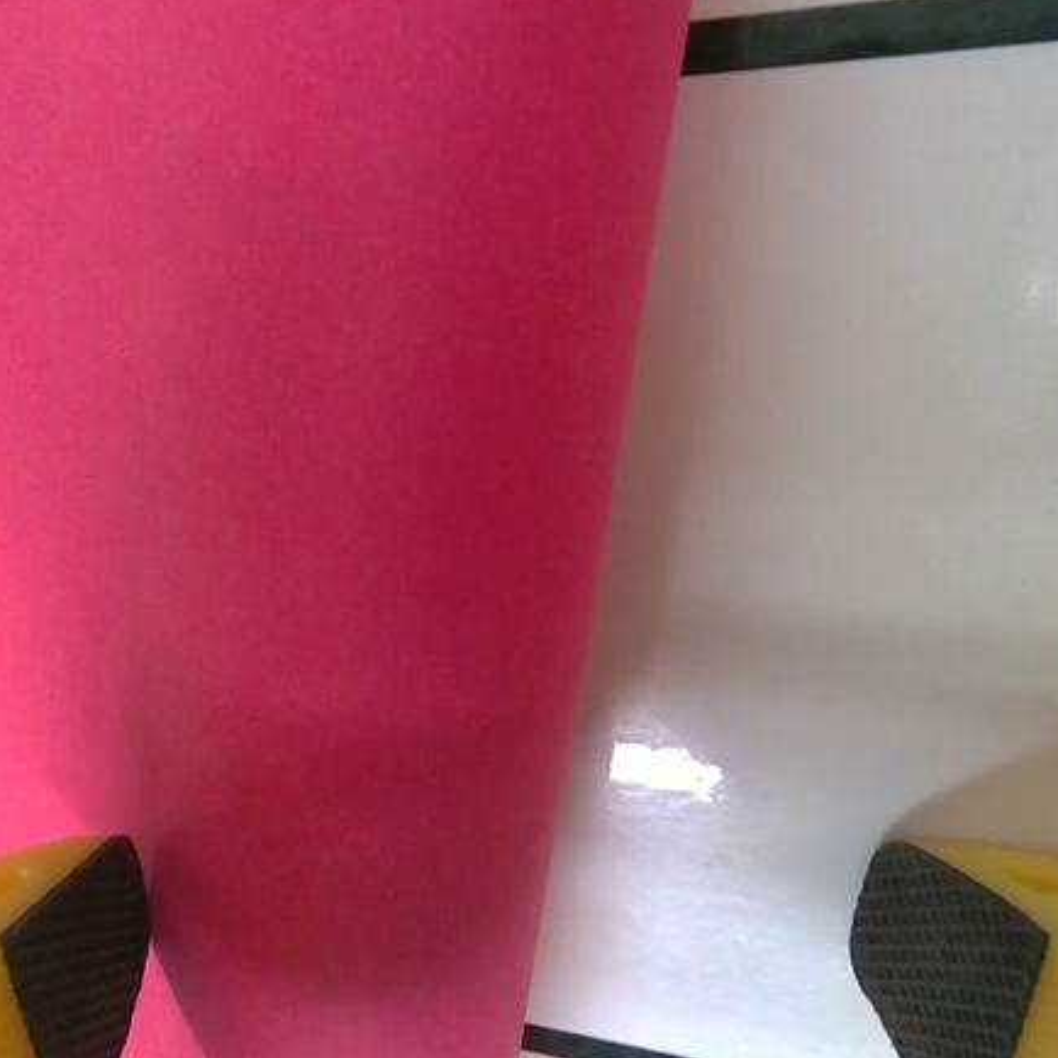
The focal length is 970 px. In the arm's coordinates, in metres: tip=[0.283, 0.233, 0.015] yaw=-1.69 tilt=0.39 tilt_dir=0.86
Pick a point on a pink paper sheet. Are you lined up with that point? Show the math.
Pink paper sheet: pixel (276, 210)
Spot straight below the gripper: (515, 880)
Offset right in the picture ≈ -0.016 m
Offset up in the picture ≈ 0.063 m
Picture right, in the arm's axes = (cos(yaw), sin(yaw)) = (cos(-1.69), sin(-1.69)) = (-0.119, -0.993)
Picture up, in the arm's axes = (-sin(yaw), cos(yaw)) = (0.993, -0.119)
Move = offset right × picture right + offset up × picture up = -0.016 × (-0.119, -0.993) + 0.063 × (0.993, -0.119) = (0.064, 0.008) m
New position = tip + move = (0.283, 0.233) + (0.064, 0.008) = (0.347, 0.241) m
Distance to move = √(0.064² + 0.008²) = 0.064 m
Lined up (within 0.02 m)? 0.064 ≥ 0.02, so no
